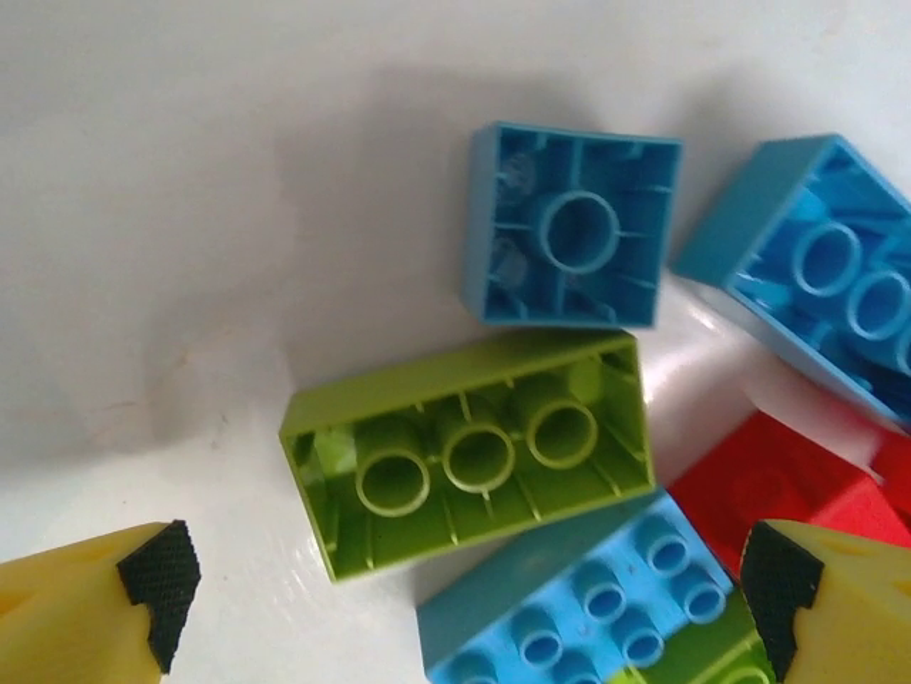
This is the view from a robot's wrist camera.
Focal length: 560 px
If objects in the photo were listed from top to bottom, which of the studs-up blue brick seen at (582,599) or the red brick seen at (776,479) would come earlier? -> the red brick
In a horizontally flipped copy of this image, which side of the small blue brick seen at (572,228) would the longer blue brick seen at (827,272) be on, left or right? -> left
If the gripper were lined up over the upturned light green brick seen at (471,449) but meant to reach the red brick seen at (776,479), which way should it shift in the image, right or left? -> right
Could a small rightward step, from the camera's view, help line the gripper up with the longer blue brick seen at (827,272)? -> yes
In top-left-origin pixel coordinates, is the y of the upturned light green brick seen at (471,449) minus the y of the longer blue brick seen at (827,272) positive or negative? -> positive
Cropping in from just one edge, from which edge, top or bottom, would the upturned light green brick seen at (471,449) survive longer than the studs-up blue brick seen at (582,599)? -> bottom
